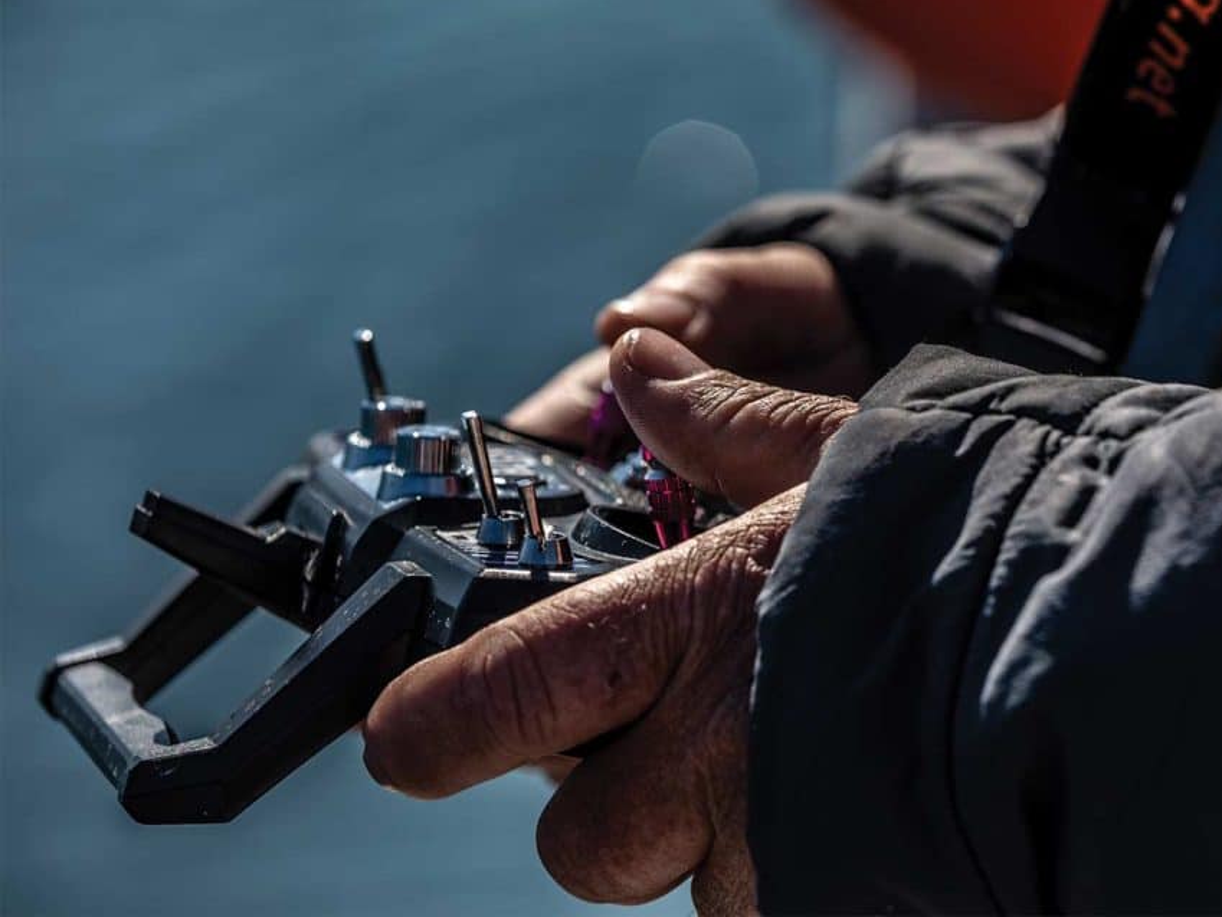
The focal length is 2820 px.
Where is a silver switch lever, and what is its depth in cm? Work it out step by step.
Position in the image: (487, 490)
Opposite edges: (467, 412), (508, 550)
Apparent span = sqrt((508 - 467)^2 + (550 - 412)^2) = 144 px
Actual span: about 2.2 cm
Depth = focal length * actual span / apparent span = 2820 * 2.2 / 144 = 43.1 cm
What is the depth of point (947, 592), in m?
0.379
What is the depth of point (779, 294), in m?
0.619
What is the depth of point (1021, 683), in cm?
36.8
